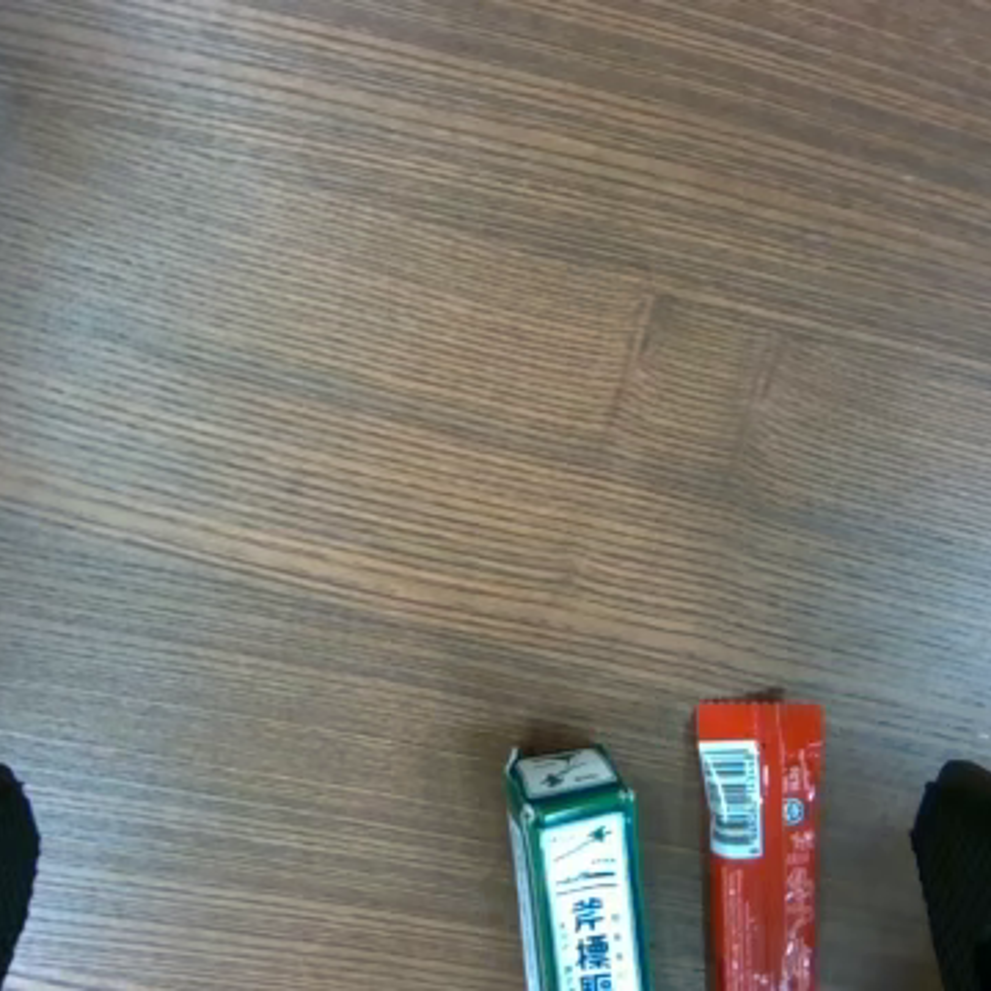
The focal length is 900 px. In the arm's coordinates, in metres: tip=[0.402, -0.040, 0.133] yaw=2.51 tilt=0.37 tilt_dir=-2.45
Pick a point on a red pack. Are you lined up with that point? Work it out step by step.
Red pack: at (758, 733)
Spot straight below the gripper: (423, 571)
Error right in the image ≈ 0.092 m
Error up in the image ≈ -0.045 m
Image right, in the arm's axes = (cos(yaw), sin(yaw)) = (cos(2.51), sin(2.51)) = (-0.807, 0.590)
Image up, in the arm's axes = (-sin(yaw), cos(yaw)) = (-0.590, -0.807)
Move = error right × image right + error up × image up = 0.092 × (-0.807, 0.590) + (-0.045) × (-0.590, -0.807) = (-0.048, 0.091) m
Goal = tip + move = (0.402, -0.040) + (-0.048, 0.091) = (0.354, 0.051) m
Distance to move = √((-0.048)² + 0.091²) = 0.103 m
Lined up (within 0.02 m)? 0.103 ≥ 0.02, so no
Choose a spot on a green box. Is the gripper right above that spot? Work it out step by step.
Green box: at (573, 807)
Spot straight below the gripper: (423, 571)
Error right in the image ≈ 0.037 m
Error up in the image ≈ -0.055 m
Image right, in the arm's axes = (cos(yaw), sin(yaw)) = (cos(2.51), sin(2.51)) = (-0.807, 0.590)
Image up, in the arm's axes = (-sin(yaw), cos(yaw)) = (-0.590, -0.807)
Move = error right × image right + error up × image up = 0.037 × (-0.807, 0.590) + (-0.055) × (-0.590, -0.807) = (0.003, 0.066) m
Goal = tip + move = (0.402, -0.040) + (0.003, 0.066) = (0.405, 0.026) m
Distance to move = √(0.003² + 0.066²) = 0.066 m
Lined up (within 0.02 m)? 0.066 ≥ 0.02, so no
